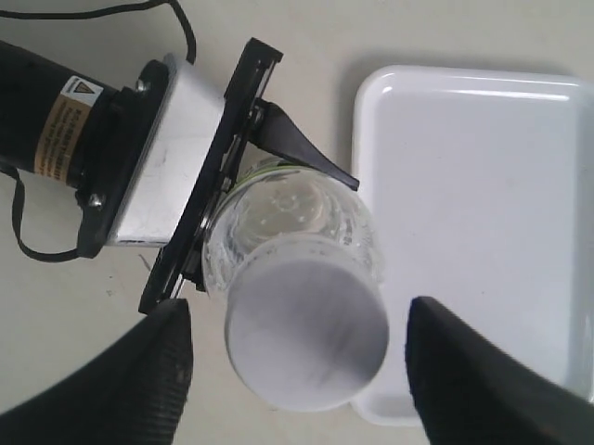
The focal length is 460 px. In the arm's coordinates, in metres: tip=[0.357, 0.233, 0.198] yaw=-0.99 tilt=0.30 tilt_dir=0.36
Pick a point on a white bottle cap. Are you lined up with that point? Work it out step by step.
White bottle cap: at (306, 341)
Spot straight below the gripper: (301, 332)
Offset right in the image ≈ -0.001 m
Offset up in the image ≈ 0.003 m
Image right, in the arm's axes = (cos(yaw), sin(yaw)) = (cos(-0.99), sin(-0.99)) = (0.549, -0.836)
Image up, in the arm's axes = (-sin(yaw), cos(yaw)) = (0.836, 0.549)
Move = offset right * image right + offset up * image up = -0.001 * (0.549, -0.836) + 0.003 * (0.836, 0.549) = (0.002, 0.002) m
New position = tip + move = (0.357, 0.233) + (0.002, 0.002) = (0.359, 0.235) m
Distance to move = sqrt(0.002^2 + 0.002^2) = 0.003 m
Lined up (within 0.02 m)? 0.003 < 0.02, so yes
